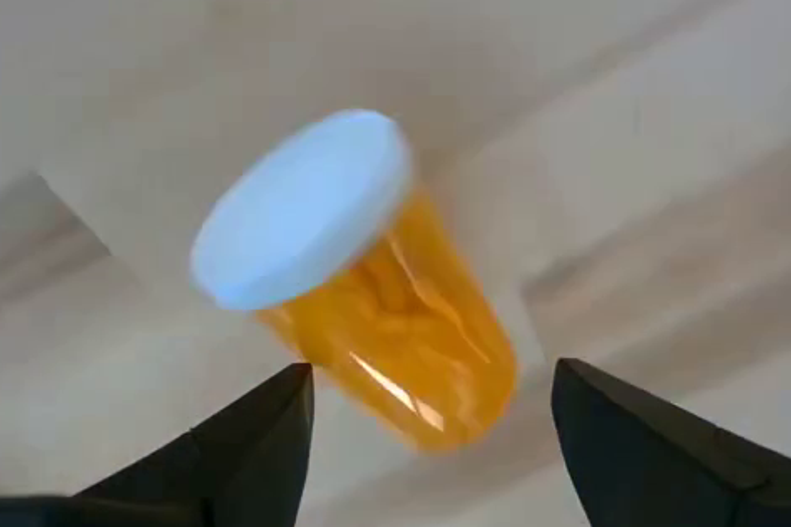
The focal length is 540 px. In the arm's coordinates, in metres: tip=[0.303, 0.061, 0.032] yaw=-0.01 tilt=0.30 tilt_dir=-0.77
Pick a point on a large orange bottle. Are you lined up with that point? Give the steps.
Large orange bottle: pixel (368, 281)
Spot straight below the gripper: (428, 365)
Offset right in the picture ≈ -0.011 m
Offset up in the picture ≈ 0.017 m
Picture right, in the arm's axes = (cos(yaw), sin(yaw)) = (cos(-0.01), sin(-0.01)) = (1.000, -0.010)
Picture up, in the arm's axes = (-sin(yaw), cos(yaw)) = (0.010, 1.000)
Move = offset right × picture right + offset up × picture up = -0.011 × (1.000, -0.010) + 0.017 × (0.010, 1.000) = (-0.011, 0.017) m
Goal = tip + move = (0.303, 0.061) + (-0.011, 0.017) = (0.292, 0.078) m
Length of the move = √((-0.011)² + 0.017²) = 0.02025 m
Lined up (within 0.02 m)? 0.02025 ≥ 0.02, so no
